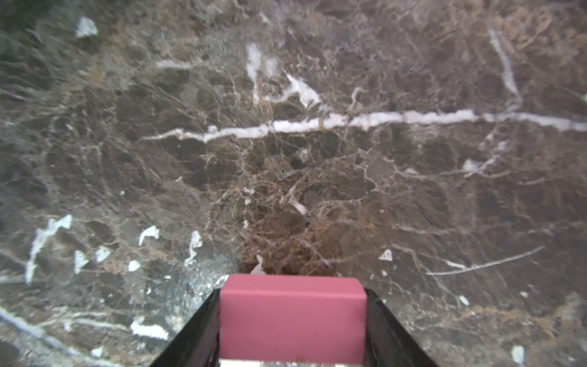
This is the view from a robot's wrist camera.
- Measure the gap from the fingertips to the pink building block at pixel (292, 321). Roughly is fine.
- That's about 1 centimetre.
